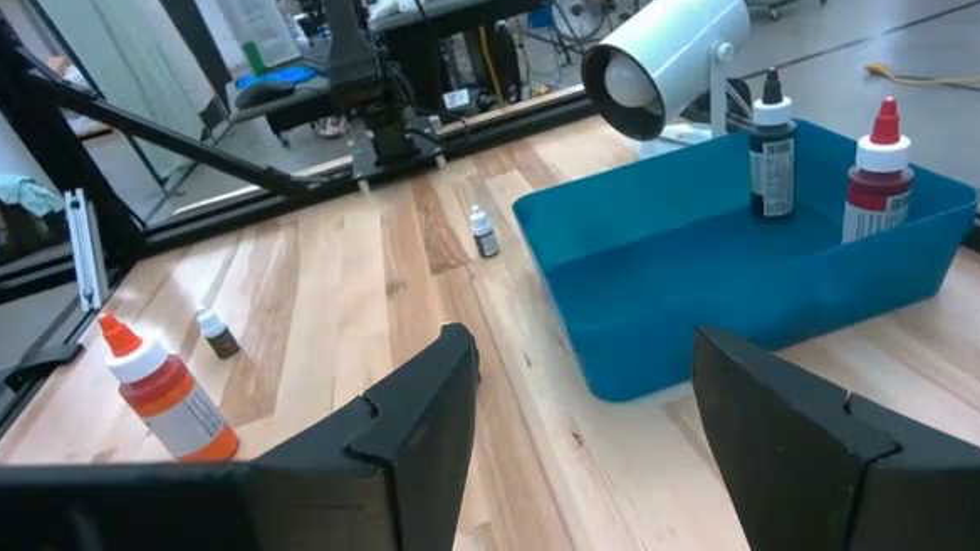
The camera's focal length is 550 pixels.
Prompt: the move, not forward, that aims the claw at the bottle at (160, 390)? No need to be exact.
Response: 230 mm left and 131 mm down, then it's aligned.

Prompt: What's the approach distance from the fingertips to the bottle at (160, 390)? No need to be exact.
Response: Still 171 mm.

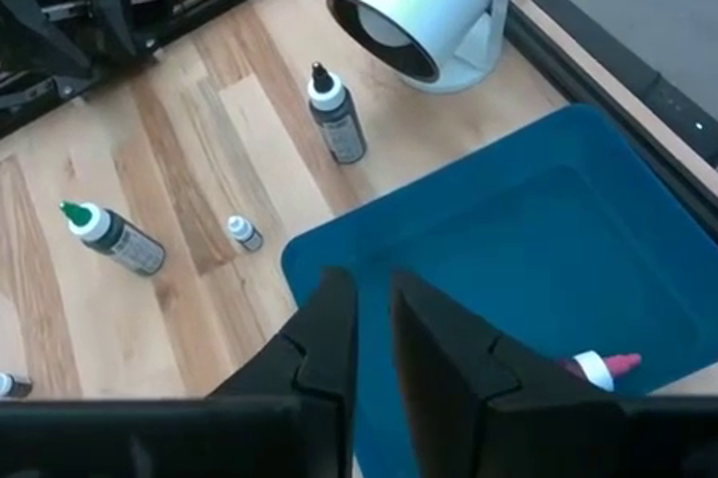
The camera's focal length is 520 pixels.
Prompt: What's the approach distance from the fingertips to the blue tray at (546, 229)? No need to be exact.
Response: Still 279 mm.

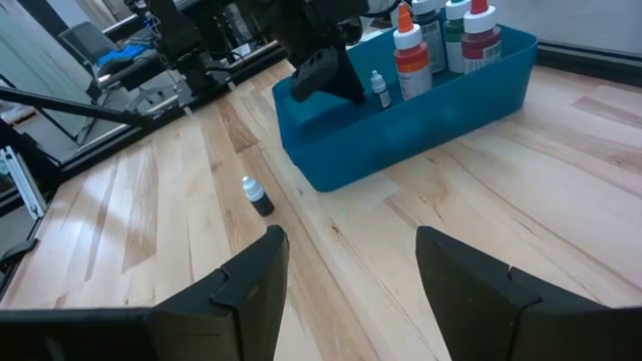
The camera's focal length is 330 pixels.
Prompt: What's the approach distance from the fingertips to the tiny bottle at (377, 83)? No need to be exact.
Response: Still 328 mm.

